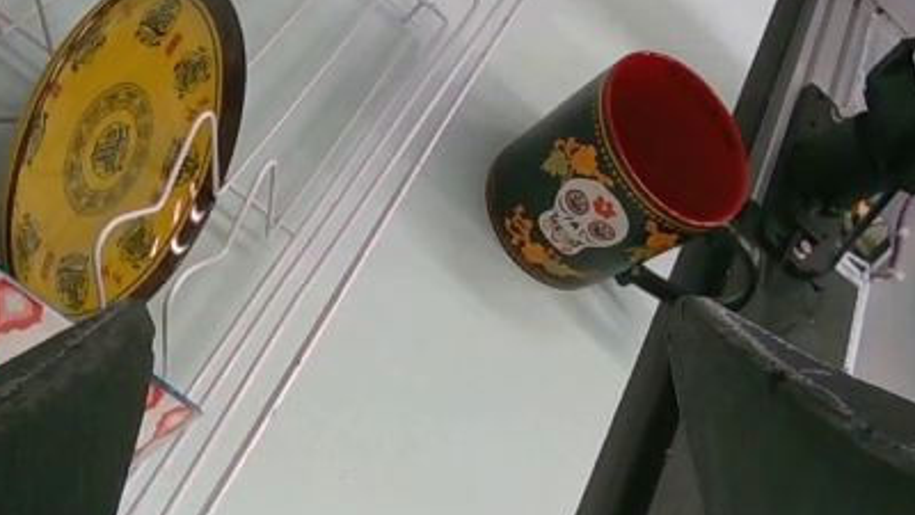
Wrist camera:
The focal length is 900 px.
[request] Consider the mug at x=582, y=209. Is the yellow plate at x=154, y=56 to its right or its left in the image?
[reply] left
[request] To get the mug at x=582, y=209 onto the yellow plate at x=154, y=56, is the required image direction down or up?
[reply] up
